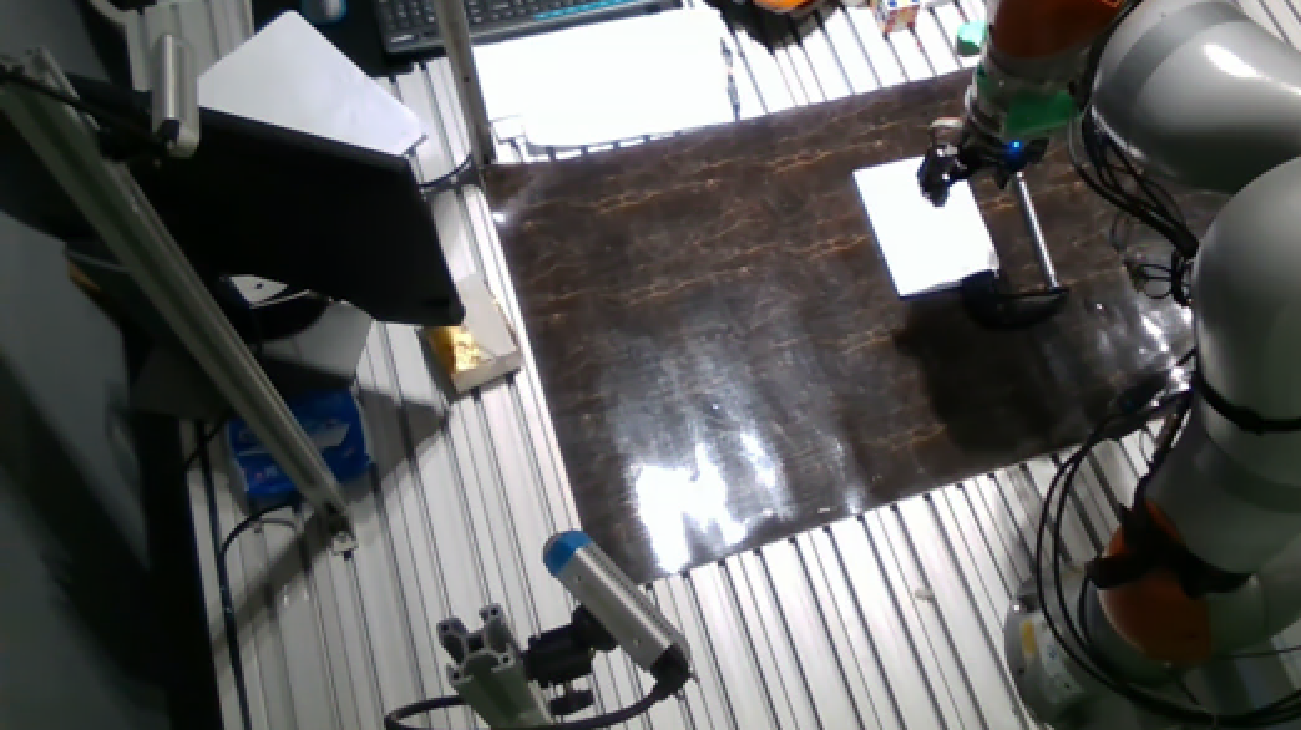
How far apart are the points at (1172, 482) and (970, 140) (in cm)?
45.6
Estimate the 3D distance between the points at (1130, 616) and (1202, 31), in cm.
48.2
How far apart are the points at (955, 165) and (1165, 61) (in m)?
0.443
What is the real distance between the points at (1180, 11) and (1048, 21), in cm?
15.4
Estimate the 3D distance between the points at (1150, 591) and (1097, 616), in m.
0.069
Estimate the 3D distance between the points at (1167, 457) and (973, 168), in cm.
43.6
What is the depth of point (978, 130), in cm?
119.8
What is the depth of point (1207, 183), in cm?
85.8
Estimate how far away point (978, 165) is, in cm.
125.1
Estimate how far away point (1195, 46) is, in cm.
83.2
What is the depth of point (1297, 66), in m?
0.812
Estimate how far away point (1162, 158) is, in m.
0.857
